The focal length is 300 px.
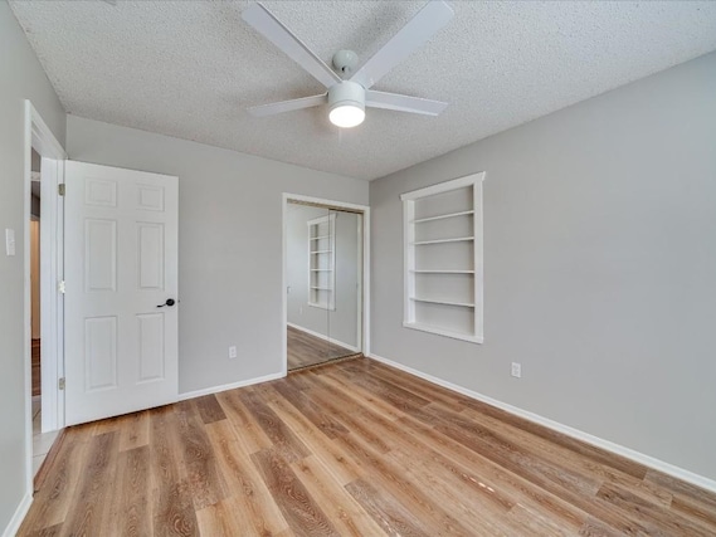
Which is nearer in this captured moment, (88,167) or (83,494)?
(83,494)

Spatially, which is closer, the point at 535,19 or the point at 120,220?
the point at 535,19

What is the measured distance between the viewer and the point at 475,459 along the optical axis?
6.47 ft

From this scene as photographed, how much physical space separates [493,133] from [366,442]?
2796mm

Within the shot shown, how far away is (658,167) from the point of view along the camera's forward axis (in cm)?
191

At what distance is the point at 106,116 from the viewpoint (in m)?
2.45

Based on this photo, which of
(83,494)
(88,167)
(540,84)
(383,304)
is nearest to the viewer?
(83,494)

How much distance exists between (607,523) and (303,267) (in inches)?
188

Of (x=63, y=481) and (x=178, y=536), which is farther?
(x=63, y=481)

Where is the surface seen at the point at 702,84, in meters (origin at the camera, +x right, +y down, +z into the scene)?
(1.99, -1.06, 1.76)

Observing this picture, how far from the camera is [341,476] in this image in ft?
5.95

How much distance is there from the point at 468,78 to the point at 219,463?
2939 mm

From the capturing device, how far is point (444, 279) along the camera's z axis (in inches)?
133

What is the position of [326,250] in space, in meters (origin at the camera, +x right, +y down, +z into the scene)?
(-0.52, -0.30, 5.04)

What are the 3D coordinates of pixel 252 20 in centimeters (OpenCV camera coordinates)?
(-41, -96, 117)

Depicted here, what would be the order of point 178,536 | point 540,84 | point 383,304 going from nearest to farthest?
point 178,536
point 540,84
point 383,304

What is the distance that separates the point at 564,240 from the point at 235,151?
3.14m

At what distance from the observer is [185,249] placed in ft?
9.46

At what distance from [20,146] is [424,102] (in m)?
2.15

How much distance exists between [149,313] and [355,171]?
8.80 ft

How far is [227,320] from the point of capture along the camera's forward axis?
3107 mm

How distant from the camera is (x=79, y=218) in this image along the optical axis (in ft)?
7.69

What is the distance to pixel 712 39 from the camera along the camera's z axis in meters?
1.63
